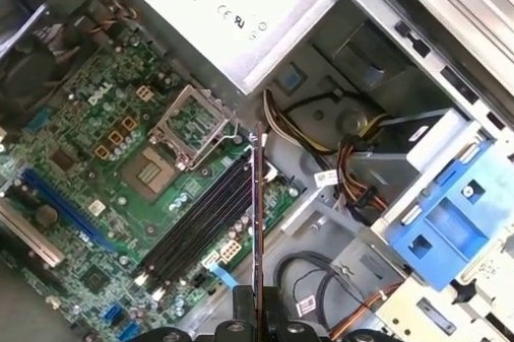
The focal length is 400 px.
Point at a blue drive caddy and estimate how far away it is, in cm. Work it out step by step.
Position in the image: (448, 225)
Opposite edges: (410, 265), (509, 161)
Size in the image = sqrt((509 - 410)**2 + (265 - 161)**2) = 144 px
Real size ~ 8.1 cm
Distance = focal length * real size / size in the image = 400 * 8.1 / 144 = 22.5 cm
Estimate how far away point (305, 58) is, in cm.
38.4
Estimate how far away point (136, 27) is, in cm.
37.5
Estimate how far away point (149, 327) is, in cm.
38.7
